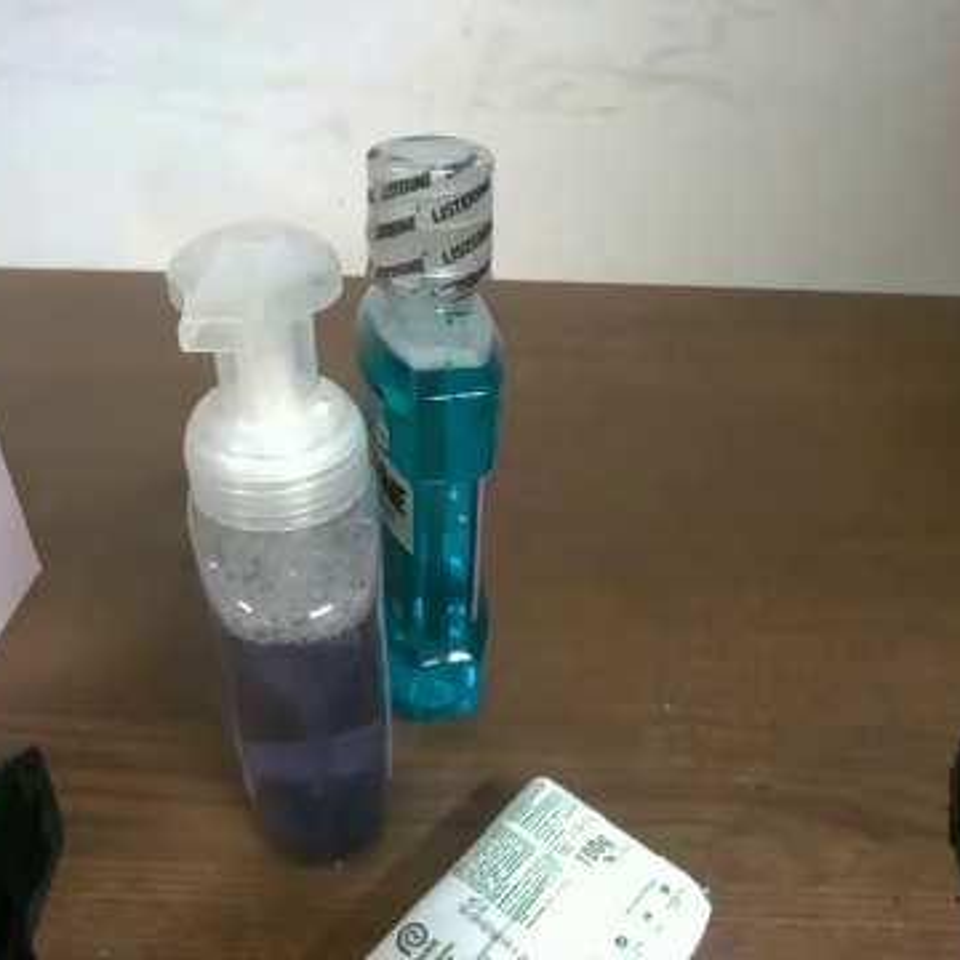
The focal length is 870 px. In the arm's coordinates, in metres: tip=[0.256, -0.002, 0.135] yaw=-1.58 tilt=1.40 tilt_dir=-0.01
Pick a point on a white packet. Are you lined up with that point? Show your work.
White packet: pixel (558, 892)
Going straight down, the gripper lands: below the image
Offset right in the image ≈ 0.024 m
Offset up in the image ≈ 0.056 m
Image right, in the arm's axes = (cos(yaw), sin(yaw)) = (cos(-1.58), sin(-1.58)) = (-0.009, -1.000)
Image up, in the arm's axes = (-sin(yaw), cos(yaw)) = (1.000, -0.009)
Move = offset right × image right + offset up × image up = 0.024 × (-0.009, -1.000) + 0.056 × (1.000, -0.009) = (0.056, -0.025) m
Goal = tip + move = (0.256, -0.002) + (0.056, -0.025) = (0.312, -0.027) m
Distance to move = √(0.056² + (-0.025)²) = 0.061 m
Lined up (within 0.02 m)? 0.061 ≥ 0.02, so no
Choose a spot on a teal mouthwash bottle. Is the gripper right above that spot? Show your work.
Teal mouthwash bottle: pixel (428, 324)
Going straight down, the gripper lands: below the image
Offset right in the image ≈ -0.011 m
Offset up in the image ≈ 0.140 m
Image right, in the arm's axes = (cos(yaw), sin(yaw)) = (cos(-1.58), sin(-1.58)) = (-0.009, -1.000)
Image up, in the arm's axes = (-sin(yaw), cos(yaw)) = (1.000, -0.009)
Move = offset right × image right + offset up × image up = -0.011 × (-0.009, -1.000) + 0.140 × (1.000, -0.009) = (0.140, 0.010) m
Goal = tip + move = (0.256, -0.002) + (0.140, 0.010) = (0.396, 0.008) m
Distance to move = √(0.140² + 0.010²) = 0.140 m
Lined up (within 0.02 m)? 0.140 ≥ 0.02, so no
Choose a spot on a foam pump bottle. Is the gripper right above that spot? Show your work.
Foam pump bottle: pixel (278, 465)
Going straight down, the gripper lands: below the image
Offset right in the image ≈ -0.041 m
Offset up in the image ≈ 0.093 m
Image right, in the arm's axes = (cos(yaw), sin(yaw)) = (cos(-1.58), sin(-1.58)) = (-0.009, -1.000)
Image up, in the arm's axes = (-sin(yaw), cos(yaw)) = (1.000, -0.009)
Move = offset right × image right + offset up × image up = -0.041 × (-0.009, -1.000) + 0.093 × (1.000, -0.009) = (0.093, 0.040) m
Goal = tip + move = (0.256, -0.002) + (0.093, 0.040) = (0.349, 0.038) m
Distance to move = √(0.093² + 0.040²) = 0.101 m
Lined up (within 0.02 m)? 0.101 ≥ 0.02, so no
